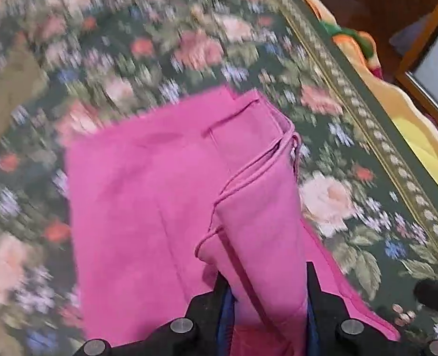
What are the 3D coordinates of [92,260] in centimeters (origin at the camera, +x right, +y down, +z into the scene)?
(-7.8, 4.8, 16.0)

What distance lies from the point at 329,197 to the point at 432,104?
1286mm

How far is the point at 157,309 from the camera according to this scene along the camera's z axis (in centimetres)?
13.9

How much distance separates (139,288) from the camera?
148 mm

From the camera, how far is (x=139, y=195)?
19.2 centimetres

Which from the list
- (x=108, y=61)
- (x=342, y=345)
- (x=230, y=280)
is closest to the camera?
(x=342, y=345)

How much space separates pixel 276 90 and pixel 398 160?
16.0 centimetres

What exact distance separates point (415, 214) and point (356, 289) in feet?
0.408

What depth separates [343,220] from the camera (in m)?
0.217

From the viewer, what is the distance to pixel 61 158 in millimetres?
233

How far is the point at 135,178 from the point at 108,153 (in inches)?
1.51

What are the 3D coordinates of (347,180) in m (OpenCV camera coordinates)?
(0.114, 0.001, 0.242)

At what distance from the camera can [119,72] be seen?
0.303 metres

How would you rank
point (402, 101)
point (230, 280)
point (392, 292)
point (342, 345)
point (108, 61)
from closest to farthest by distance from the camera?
point (342, 345), point (230, 280), point (392, 292), point (108, 61), point (402, 101)

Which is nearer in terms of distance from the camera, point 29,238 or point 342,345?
point 342,345

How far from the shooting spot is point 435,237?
8.73 inches

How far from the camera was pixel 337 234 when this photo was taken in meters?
0.208

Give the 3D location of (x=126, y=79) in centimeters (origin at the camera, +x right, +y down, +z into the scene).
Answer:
(-10.6, -11.0, 30.2)

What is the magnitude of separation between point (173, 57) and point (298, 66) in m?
0.158

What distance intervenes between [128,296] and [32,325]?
75mm

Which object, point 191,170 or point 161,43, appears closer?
point 191,170

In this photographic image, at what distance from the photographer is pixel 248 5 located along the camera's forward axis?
0.415 m
